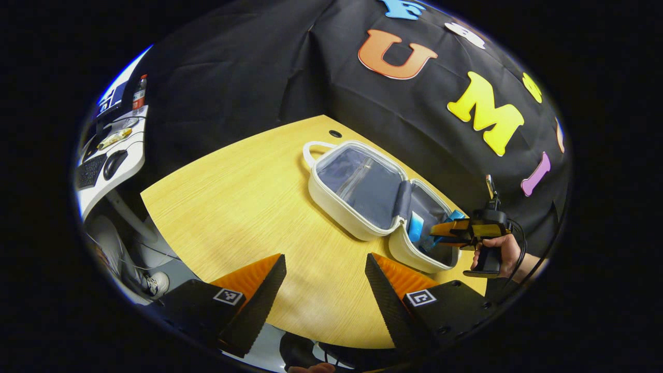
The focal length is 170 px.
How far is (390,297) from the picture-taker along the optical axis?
72 millimetres

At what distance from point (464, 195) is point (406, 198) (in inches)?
21.22

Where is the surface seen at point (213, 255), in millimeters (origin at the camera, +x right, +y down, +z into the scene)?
(-169, 110, 172)

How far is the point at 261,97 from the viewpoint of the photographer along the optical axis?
0.578 metres

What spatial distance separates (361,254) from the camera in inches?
11.18

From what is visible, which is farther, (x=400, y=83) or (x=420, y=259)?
(x=400, y=83)

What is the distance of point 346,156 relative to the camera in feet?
1.337

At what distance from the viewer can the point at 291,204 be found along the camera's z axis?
29.6 cm

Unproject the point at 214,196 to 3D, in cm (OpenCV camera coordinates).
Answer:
(-20.1, 1.6, 23.3)

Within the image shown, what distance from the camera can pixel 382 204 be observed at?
327 millimetres

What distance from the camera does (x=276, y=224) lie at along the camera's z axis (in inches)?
10.11

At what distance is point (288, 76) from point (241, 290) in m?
0.813

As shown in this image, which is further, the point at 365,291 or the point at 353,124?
the point at 353,124

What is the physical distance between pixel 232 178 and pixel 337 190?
0.204 meters

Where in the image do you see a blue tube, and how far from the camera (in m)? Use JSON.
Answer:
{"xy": [416, 226], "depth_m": 0.359}

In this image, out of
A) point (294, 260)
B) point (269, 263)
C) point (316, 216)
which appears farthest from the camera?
point (316, 216)

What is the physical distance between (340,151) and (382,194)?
15.2 centimetres

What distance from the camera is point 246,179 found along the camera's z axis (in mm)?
287
